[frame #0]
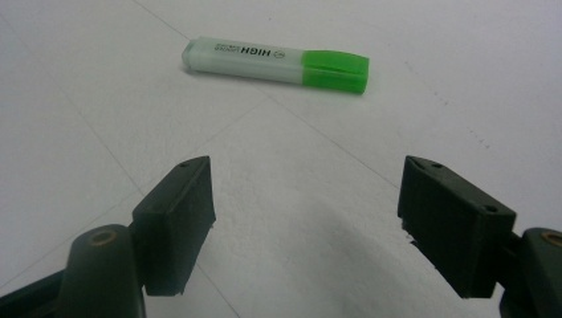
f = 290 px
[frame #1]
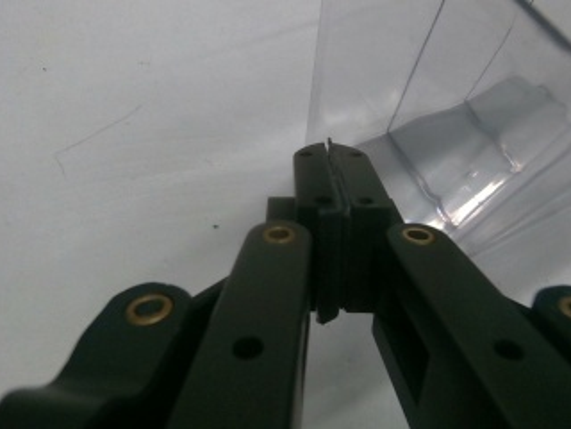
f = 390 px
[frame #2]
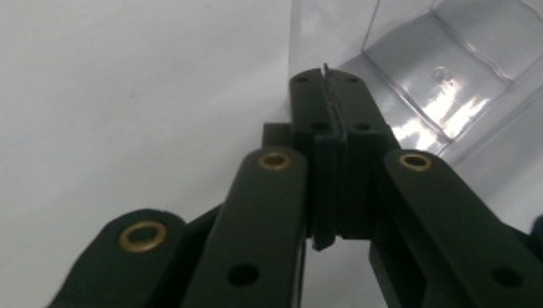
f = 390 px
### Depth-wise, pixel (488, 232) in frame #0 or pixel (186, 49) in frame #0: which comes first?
pixel (488, 232) in frame #0

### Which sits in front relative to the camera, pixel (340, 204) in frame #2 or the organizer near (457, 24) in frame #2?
pixel (340, 204) in frame #2

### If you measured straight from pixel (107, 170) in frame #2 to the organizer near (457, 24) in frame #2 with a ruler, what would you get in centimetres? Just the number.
16.1

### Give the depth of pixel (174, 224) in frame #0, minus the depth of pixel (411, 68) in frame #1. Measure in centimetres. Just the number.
-11.6

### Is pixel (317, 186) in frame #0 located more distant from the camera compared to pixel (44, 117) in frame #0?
Nope

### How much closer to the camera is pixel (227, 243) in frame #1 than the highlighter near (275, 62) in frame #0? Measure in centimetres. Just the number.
4.5

